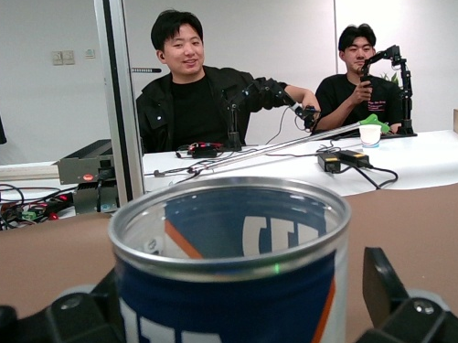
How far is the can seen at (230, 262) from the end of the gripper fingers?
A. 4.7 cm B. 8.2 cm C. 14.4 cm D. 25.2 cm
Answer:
B
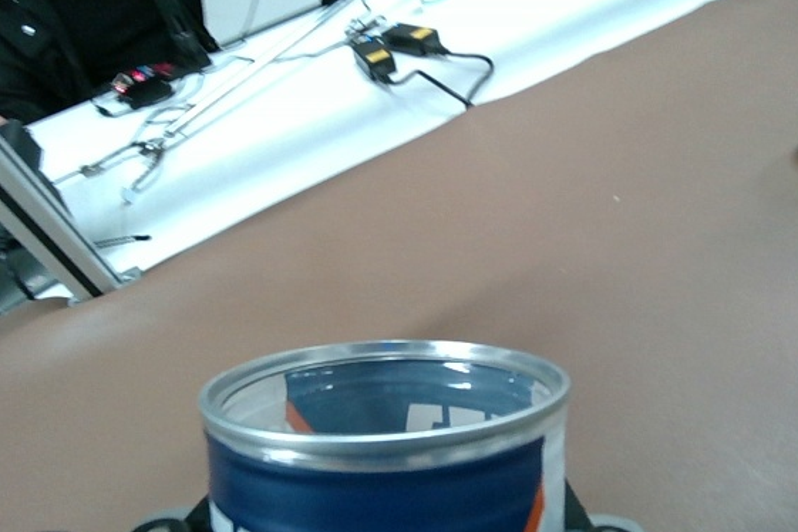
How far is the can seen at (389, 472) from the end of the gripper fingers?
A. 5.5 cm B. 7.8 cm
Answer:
B
